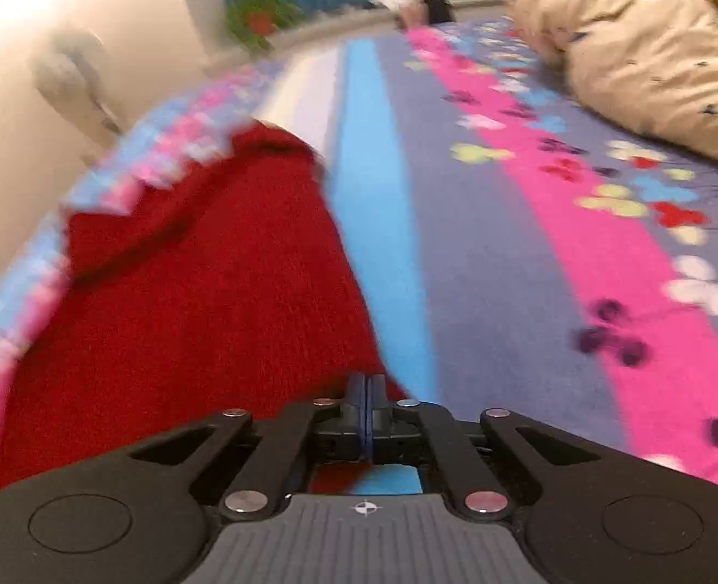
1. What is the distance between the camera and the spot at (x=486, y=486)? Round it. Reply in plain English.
In this image, the depth of the spot at (x=486, y=486) is roughly 6 cm.
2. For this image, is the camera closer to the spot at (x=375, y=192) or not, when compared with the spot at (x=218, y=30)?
Yes
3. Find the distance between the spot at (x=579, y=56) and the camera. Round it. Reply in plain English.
As far as I can tell, the spot at (x=579, y=56) is 48 cm from the camera.
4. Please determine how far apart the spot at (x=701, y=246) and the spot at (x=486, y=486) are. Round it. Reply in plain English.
Going straight from the spot at (x=701, y=246) to the spot at (x=486, y=486) covers 39 cm.
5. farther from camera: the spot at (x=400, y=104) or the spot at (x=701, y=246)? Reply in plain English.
Looking at the spot at (x=400, y=104) and the spot at (x=701, y=246), the one further back is the spot at (x=400, y=104).
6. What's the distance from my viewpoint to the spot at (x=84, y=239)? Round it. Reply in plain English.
In camera coordinates, the spot at (x=84, y=239) has a depth of 52 cm.
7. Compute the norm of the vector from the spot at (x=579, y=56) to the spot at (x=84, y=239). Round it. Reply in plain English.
Taking depth into account, the spot at (x=579, y=56) and the spot at (x=84, y=239) are 81 cm apart.
